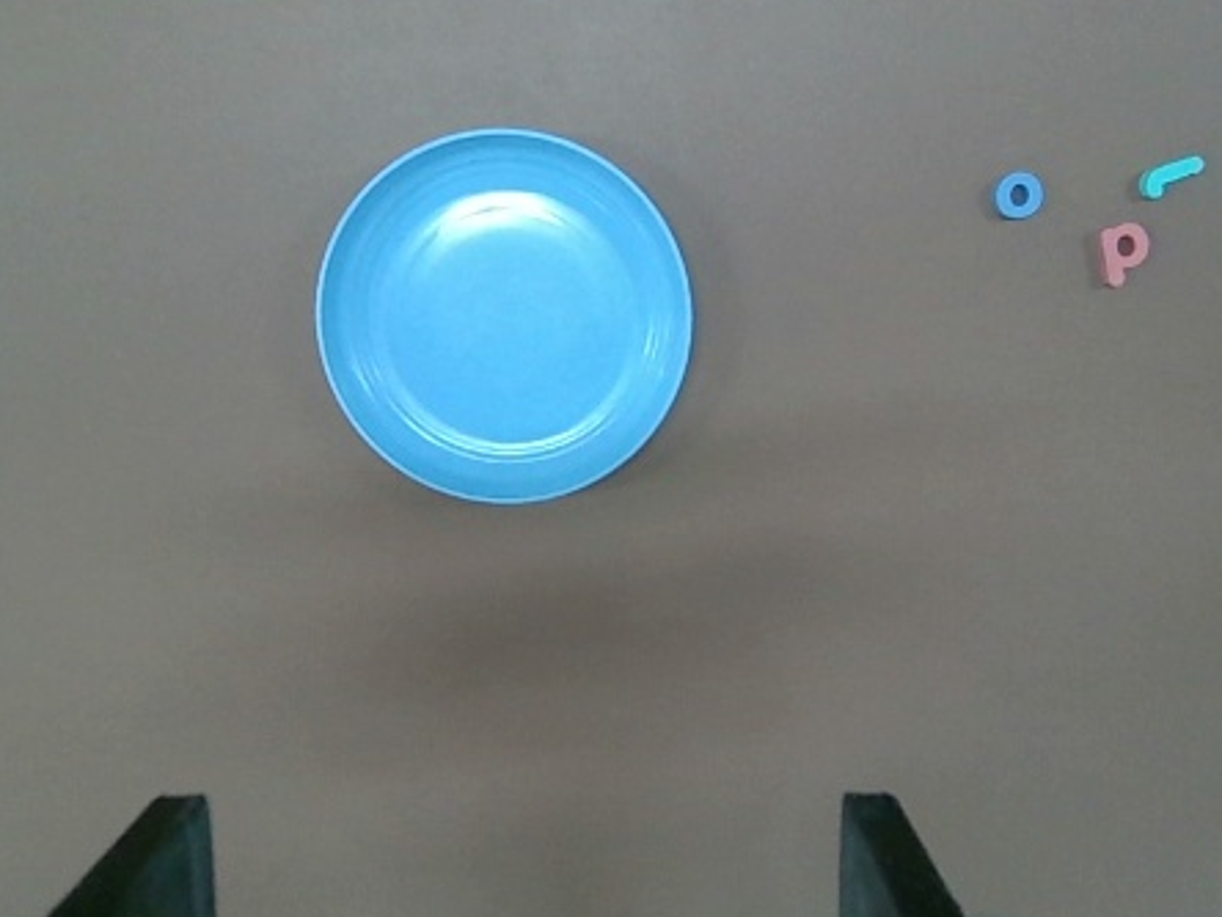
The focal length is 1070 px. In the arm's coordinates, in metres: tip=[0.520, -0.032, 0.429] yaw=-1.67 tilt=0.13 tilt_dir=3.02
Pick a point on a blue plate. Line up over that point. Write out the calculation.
Blue plate: at (507, 304)
Where the gripper would land: (579, 358)
Error right in the image ≈ -0.038 m
Error up in the image ≈ 0.030 m
Image right, in the arm's axes = (cos(yaw), sin(yaw)) = (cos(-1.67), sin(-1.67)) = (-0.099, -0.995)
Image up, in the arm's axes = (-sin(yaw), cos(yaw)) = (0.995, -0.099)
Move = error right × image right + error up × image up = -0.038 × (-0.099, -0.995) + 0.030 × (0.995, -0.099) = (0.034, 0.035) m
New position = tip + move = (0.520, -0.032) + (0.034, 0.035) = (0.554, 0.003) m
Length of the move = √(0.034² + 0.035²) = 0.049 m
Lined up before moving (within 0.02 m)? 0.049 ≥ 0.02, so no
